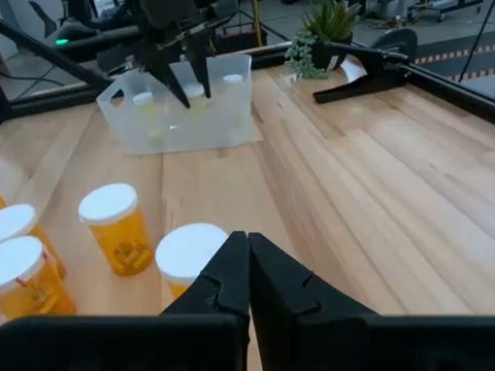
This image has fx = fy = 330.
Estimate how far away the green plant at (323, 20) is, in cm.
55.6
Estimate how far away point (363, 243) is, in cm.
27.1
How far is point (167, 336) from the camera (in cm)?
3.5
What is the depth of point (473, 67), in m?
2.77
